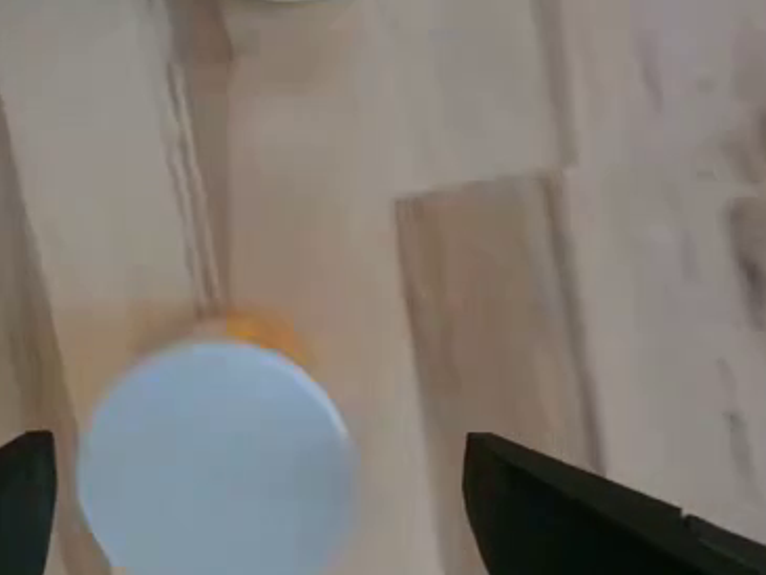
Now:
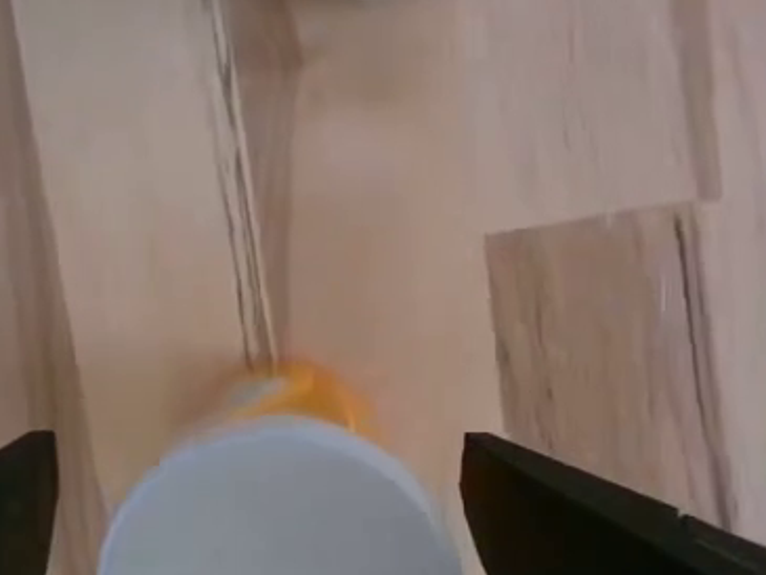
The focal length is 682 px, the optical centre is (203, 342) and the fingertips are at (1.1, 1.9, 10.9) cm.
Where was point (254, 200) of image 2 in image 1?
[199, 174]
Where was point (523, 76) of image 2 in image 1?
[418, 65]
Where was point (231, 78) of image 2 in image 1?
[175, 69]
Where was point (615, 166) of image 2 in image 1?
[495, 139]
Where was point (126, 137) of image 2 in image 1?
[87, 121]
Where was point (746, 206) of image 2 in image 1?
[599, 169]
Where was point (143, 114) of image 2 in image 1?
[101, 101]
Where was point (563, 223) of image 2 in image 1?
[456, 187]
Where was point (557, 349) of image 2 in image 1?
[454, 293]
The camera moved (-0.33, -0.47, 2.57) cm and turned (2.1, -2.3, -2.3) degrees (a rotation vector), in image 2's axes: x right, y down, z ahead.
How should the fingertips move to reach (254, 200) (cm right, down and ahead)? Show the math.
In image 1: (199, 174)
Lens distortion: small
Without the rotation = (199, 174) rotated by (-2.1, 2.3, 2.3) degrees = (232, 201)
Disparity in x = 232 - 254 = -22 px
Pixels from centre = 232 - 203 = 29 px
Depth = (focal length · move right - pixels from centre · move ahead) / disparity = (682 · (-0.33) - 29 · 2.57) / (-22) = (-225.06 - 74.53) / (-22) = -299.59 / (-22) = 13.6 cm
Right of the camera = (x - centre x) · depth / focal length = (254 - 203) · 13.6 / 682 = 1.0 cm
Down from the camera = (y - centre y) · depth / focal length = (200 - 342) · 13.6 / 682 = -2.8 cm
From the fingertips = (right, down, depth) - fingertips = (1.0, -2.8, 13.6) - (1.1, 1.9, 10.9) = (-0.1, -4.7, 2.7) cm
Would closing now pinch that exact spot? no
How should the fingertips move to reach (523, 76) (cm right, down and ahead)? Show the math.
In image 1: (418, 65)
Lens distortion: small
Without the rotation = (418, 65) rotated by (-2.1, 2.3, 2.3) degrees = (456, 99)
Disparity in x = 456 - 523 = -67 px
Pixels from centre = 456 - 203 = 253 px
Depth = (focal length · move right - pixels from centre · move ahead) / disparity = (682 · (-0.33) - 253 · 2.57) / (-67) = (-225.06 - 650.21) / (-67) = -875.27 / (-67) = 13.1 cm
Right of the camera = (x - centre x) · depth / focal length = (523 - 203) · 13.1 / 682 = 6.1 cm
Down from the camera = (y - centre y) · depth / focal length = (76 - 342) · 13.1 / 682 = -5.1 cm
From the fingertips = (right, down, depth) - fingertips = (6.1, -5.1, 13.1) - (1.1, 1.9, 10.9) = (5.0, -7.0, 2.2) cm
Would closing now pinch that exact spot? no
